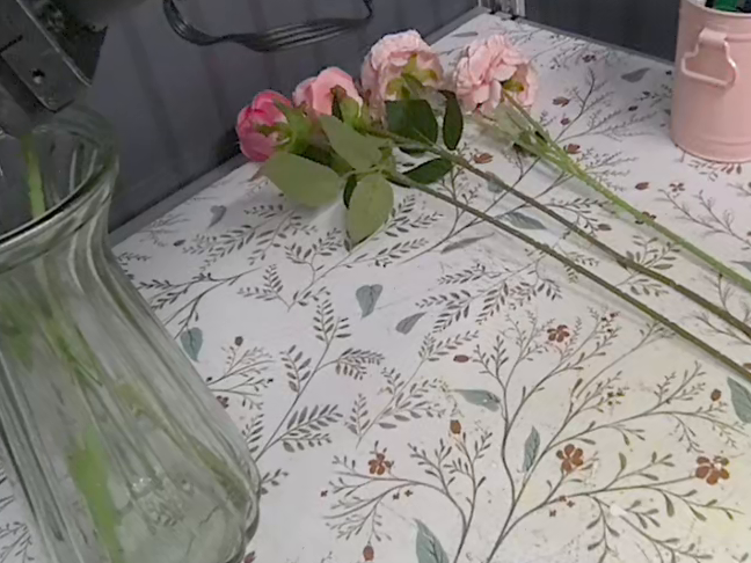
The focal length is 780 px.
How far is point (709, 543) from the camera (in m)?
0.385
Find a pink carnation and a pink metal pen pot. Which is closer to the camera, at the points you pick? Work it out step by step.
Pink carnation: pixel (496, 74), depth ≈ 66.4 cm
Pink metal pen pot: pixel (735, 55), depth ≈ 56.0 cm
Comparison: 56.0 < 66.4
Closer: pink metal pen pot
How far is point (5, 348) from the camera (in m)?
0.276
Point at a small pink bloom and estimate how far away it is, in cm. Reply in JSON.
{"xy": [403, 68], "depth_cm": 65.1}
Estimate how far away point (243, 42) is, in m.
0.650
